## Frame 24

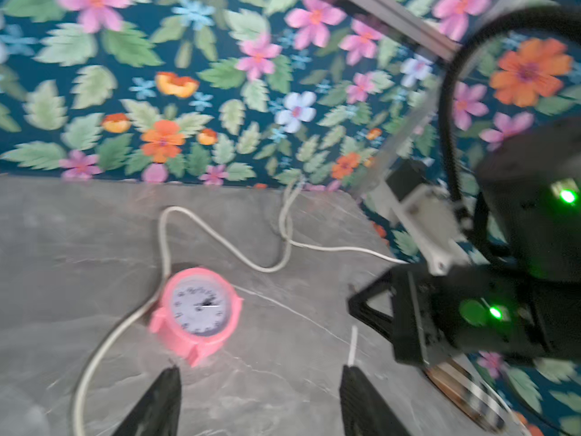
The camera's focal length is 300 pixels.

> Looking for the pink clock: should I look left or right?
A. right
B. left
B.
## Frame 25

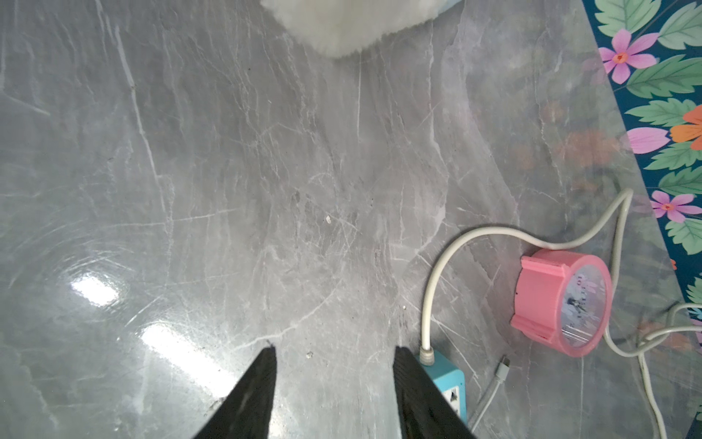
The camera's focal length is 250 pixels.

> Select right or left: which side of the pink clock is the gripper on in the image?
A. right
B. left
B.
